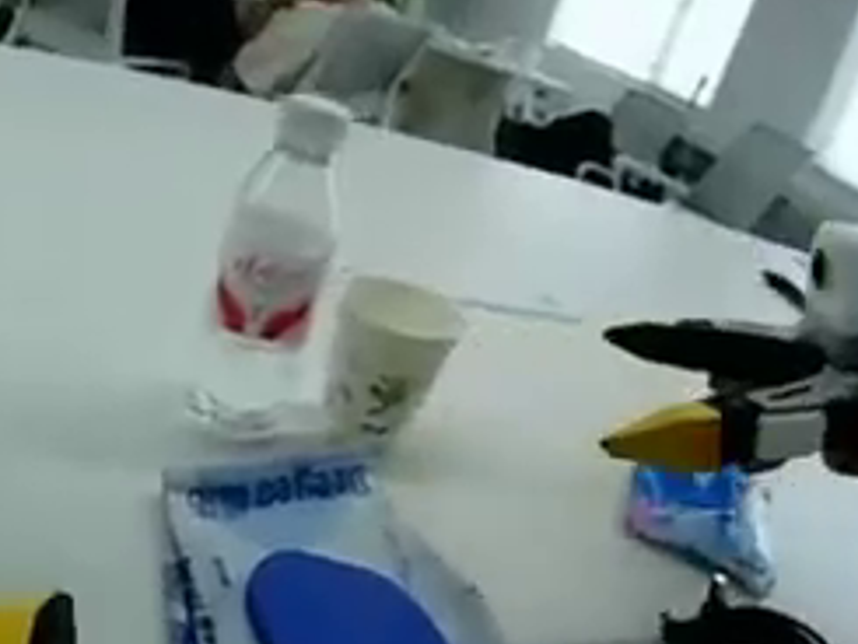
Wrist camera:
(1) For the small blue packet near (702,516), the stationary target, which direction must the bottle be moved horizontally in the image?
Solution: right
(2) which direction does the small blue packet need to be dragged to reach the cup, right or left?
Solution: left
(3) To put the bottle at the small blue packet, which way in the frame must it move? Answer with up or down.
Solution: down
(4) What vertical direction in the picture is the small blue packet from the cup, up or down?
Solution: down
